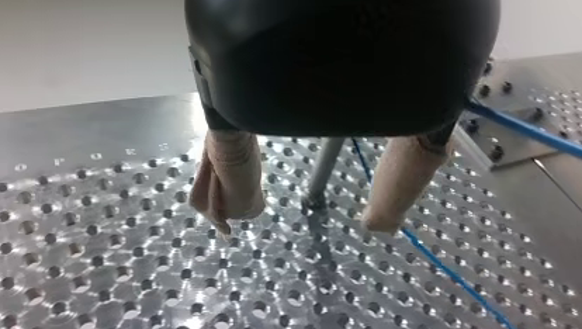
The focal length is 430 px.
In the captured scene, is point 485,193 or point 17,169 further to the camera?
point 485,193

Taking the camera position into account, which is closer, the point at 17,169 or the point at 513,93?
the point at 17,169

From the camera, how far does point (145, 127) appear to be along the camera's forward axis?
0.946 ft

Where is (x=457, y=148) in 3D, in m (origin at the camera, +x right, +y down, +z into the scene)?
(0.133, -0.013, 0.341)

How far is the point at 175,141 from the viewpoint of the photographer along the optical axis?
286 millimetres

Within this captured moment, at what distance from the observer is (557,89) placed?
17.11 inches

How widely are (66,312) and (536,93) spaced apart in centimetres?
43.3

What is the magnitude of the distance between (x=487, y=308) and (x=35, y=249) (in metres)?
0.250

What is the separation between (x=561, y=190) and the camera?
331mm

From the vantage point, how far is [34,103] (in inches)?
11.22

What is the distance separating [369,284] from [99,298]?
143 mm

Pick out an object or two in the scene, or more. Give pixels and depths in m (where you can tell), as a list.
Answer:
- thin metal post (324,168): 0.249 m
- cable (442,266)

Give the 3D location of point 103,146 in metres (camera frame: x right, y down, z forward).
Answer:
(-0.118, -0.011, 0.271)

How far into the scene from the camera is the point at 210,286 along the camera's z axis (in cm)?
22.5

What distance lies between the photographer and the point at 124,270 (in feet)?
0.723

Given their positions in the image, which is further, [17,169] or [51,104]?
[51,104]

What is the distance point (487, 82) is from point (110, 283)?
1.219 ft

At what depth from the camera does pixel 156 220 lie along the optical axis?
244mm
